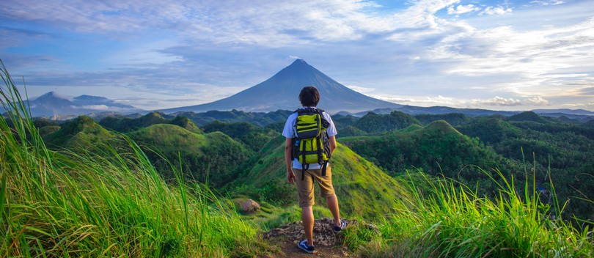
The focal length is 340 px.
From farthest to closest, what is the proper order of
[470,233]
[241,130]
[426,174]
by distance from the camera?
1. [241,130]
2. [426,174]
3. [470,233]

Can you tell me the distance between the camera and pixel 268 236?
3926 millimetres

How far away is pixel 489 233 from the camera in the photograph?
2.59 m

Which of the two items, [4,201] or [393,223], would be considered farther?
[393,223]

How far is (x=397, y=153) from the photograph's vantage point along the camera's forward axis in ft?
118

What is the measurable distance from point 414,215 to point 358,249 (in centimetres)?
74

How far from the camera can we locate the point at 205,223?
3.33 metres

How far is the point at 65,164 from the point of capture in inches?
108

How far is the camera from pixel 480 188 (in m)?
26.0

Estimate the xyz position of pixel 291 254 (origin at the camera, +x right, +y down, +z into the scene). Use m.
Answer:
(-0.06, 1.32, 3.52)

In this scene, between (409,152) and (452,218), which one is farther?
(409,152)

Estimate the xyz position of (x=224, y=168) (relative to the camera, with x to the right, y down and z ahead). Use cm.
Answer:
(-878, 472, 4047)

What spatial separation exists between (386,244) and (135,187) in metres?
2.45

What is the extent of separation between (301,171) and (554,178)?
3583 cm

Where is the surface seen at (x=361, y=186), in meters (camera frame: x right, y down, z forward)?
(3.88, 3.44, 20.09)

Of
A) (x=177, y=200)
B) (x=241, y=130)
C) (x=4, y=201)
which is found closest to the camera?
(x=4, y=201)

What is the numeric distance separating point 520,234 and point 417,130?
3969cm

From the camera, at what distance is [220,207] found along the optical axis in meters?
3.80

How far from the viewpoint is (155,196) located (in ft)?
10.1

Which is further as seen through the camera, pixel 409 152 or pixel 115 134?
pixel 409 152

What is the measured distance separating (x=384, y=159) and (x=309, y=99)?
109 feet

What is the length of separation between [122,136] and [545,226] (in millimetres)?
3725

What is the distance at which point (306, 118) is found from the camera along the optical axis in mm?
3545
